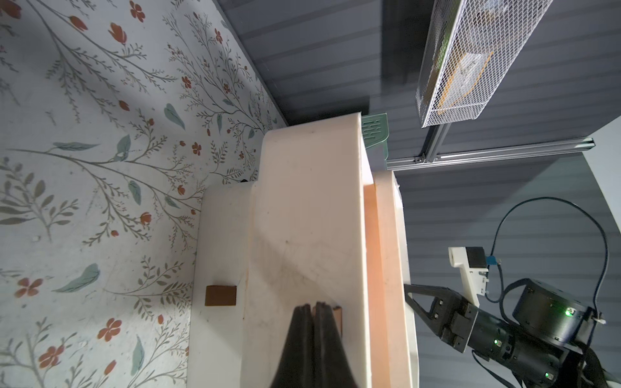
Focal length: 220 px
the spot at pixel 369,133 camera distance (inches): 21.3
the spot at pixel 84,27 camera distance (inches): 7.3
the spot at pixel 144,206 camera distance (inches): 8.8
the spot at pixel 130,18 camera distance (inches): 8.7
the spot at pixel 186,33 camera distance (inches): 11.5
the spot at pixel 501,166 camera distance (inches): 30.7
